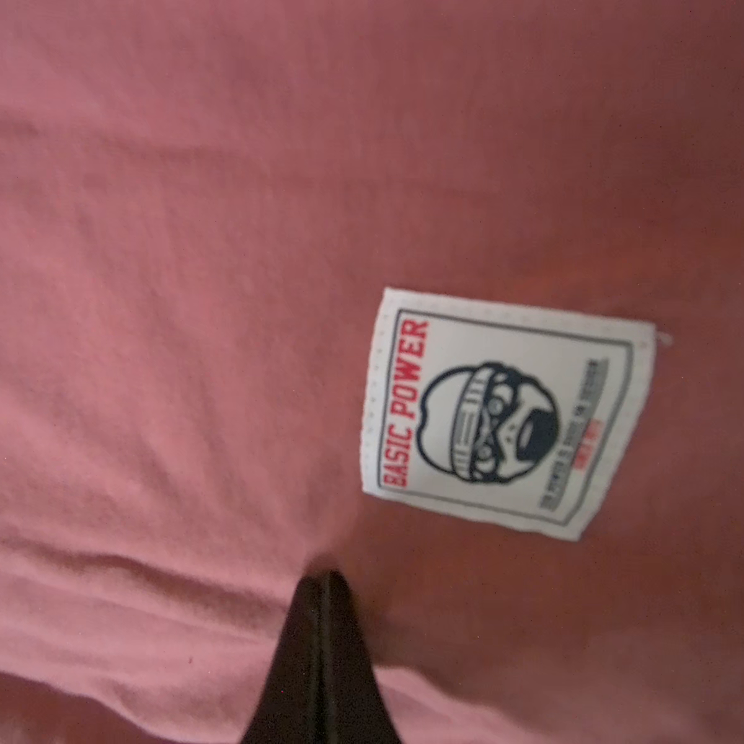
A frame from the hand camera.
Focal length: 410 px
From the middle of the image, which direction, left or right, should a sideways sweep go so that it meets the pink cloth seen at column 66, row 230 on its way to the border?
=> left
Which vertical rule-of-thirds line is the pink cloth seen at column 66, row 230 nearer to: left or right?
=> left
